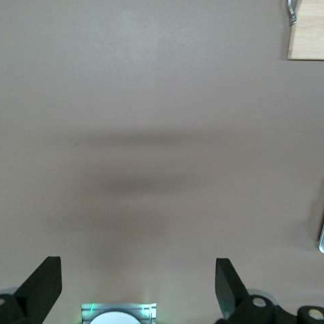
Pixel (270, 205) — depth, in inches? 24
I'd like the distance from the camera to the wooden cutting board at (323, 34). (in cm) 50
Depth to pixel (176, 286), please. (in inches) 26
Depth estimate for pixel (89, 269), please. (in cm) 64
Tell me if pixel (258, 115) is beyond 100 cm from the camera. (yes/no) No.
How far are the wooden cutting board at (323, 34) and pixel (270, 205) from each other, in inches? 14
